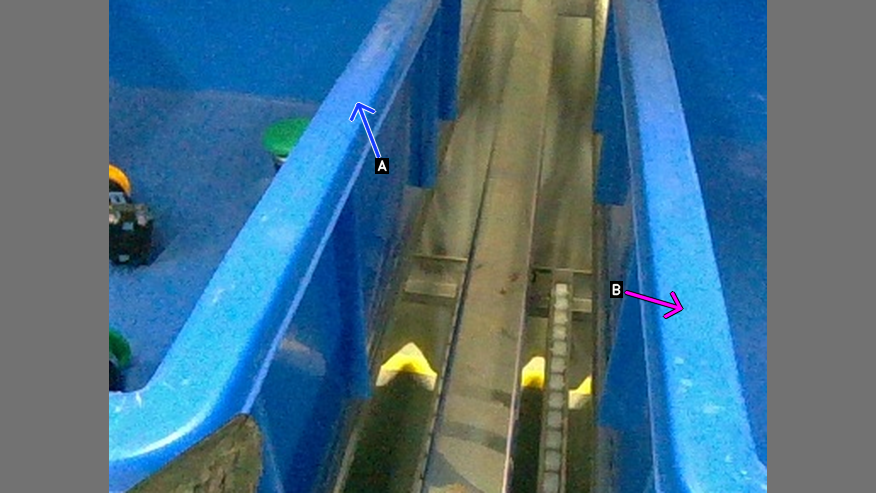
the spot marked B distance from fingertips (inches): 3.3
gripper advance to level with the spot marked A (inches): 6.7
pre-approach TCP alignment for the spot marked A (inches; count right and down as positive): -2.0, -0.3
